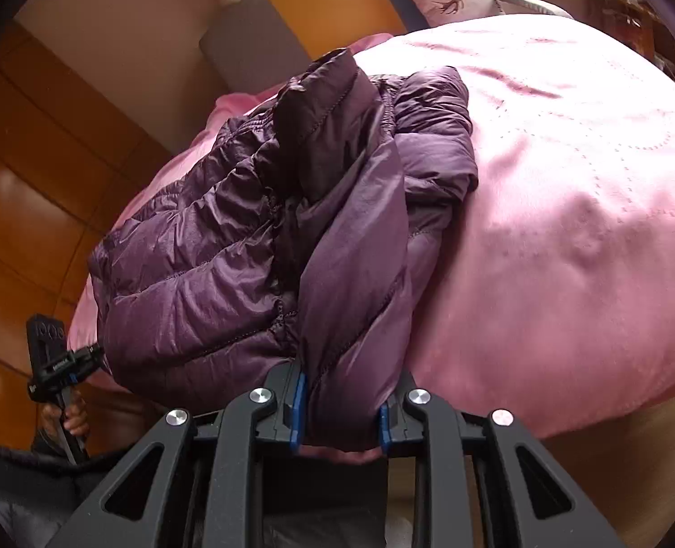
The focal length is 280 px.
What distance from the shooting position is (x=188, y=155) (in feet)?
2.073

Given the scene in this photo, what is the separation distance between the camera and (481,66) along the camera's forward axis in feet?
0.733

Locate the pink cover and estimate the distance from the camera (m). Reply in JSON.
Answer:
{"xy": [561, 200], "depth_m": 0.119}

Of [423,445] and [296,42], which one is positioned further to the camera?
[296,42]

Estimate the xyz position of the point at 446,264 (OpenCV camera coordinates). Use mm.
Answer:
(57, -5, 140)

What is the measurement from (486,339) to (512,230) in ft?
0.200

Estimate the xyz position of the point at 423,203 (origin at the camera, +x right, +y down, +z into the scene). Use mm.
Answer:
(39, -32, 120)

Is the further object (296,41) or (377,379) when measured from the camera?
(296,41)

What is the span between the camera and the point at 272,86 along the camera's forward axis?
893mm

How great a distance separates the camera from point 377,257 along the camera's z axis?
9.0cm

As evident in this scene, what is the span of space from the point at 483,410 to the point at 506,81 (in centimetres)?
29.8

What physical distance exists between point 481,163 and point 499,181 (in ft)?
0.070

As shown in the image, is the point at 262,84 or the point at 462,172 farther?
the point at 262,84

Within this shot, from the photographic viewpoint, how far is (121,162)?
1138 mm

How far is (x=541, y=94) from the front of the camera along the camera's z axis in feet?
0.547

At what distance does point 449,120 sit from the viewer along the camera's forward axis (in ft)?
0.435

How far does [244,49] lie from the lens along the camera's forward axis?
0.774 metres

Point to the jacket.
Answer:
(228, 263)

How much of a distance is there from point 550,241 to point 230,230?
176mm
